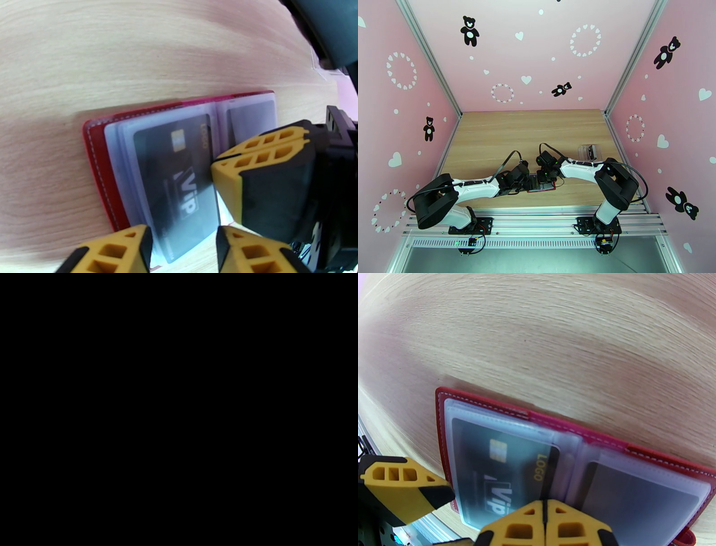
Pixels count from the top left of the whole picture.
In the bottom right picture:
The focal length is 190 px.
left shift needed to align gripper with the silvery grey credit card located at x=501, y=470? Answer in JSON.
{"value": true}
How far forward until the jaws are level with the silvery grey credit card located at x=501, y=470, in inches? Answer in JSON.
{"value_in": 0.3}
